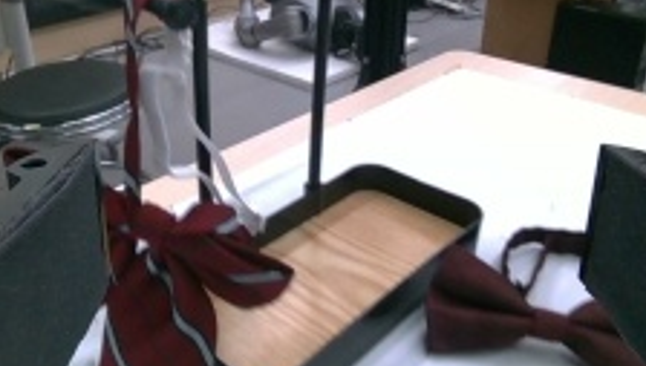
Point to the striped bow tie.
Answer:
(168, 301)

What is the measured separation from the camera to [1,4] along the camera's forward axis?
1.760 meters

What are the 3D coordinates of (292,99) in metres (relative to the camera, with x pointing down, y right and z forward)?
(-0.309, -0.116, 2.296)

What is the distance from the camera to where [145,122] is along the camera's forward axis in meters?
0.253

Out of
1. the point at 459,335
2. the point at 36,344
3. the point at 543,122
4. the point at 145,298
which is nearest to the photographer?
the point at 36,344

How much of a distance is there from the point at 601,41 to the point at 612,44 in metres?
0.037

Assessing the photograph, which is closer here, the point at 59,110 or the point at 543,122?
the point at 543,122

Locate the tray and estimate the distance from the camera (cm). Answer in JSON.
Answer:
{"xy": [393, 312], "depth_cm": 34.2}

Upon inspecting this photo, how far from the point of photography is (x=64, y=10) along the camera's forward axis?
8.305 ft

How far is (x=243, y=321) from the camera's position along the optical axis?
33.9 centimetres

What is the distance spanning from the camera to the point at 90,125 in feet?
3.785

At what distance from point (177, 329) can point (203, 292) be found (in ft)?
0.070

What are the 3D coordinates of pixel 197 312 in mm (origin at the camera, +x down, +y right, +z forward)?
(58, -57, 282)

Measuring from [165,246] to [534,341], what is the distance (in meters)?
0.204

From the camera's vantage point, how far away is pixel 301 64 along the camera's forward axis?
2504 millimetres

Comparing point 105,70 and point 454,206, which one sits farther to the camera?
point 105,70

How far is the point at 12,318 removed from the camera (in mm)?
69

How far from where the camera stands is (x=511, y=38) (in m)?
2.319

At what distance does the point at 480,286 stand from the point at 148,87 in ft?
0.658
